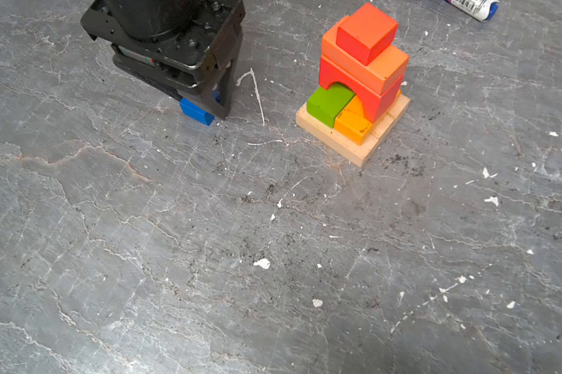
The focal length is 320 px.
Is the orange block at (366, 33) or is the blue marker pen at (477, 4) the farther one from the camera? the blue marker pen
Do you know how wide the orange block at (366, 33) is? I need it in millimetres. 34 millimetres
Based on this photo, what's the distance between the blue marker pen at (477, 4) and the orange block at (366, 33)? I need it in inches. 7.7 inches
